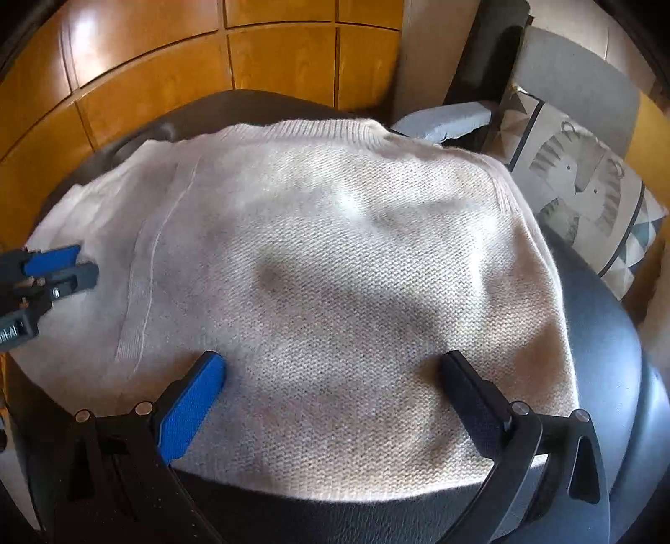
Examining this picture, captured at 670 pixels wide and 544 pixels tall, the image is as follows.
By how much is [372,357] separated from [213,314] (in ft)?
0.23

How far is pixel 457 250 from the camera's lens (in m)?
0.11

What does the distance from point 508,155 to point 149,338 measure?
2.198 feet

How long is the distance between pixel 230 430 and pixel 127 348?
70 mm

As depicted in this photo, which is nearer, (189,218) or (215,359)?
(215,359)

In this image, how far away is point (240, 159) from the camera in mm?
143

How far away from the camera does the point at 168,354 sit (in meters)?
0.10

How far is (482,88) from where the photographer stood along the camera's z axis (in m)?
0.50

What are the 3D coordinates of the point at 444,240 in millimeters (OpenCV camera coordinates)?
(54, -20, 116)

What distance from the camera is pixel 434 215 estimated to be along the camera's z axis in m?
0.12

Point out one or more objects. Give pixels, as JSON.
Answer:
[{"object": "dark round seat", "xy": [607, 335]}]

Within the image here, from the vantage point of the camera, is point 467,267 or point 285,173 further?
point 285,173

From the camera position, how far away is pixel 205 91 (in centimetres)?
46.7

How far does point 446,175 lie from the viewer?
0.453 ft

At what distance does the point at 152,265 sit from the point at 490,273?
7.01 inches

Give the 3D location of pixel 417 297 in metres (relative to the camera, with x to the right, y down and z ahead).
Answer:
(0.036, 0.007, 0.105)

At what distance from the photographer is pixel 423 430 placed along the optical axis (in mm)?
83
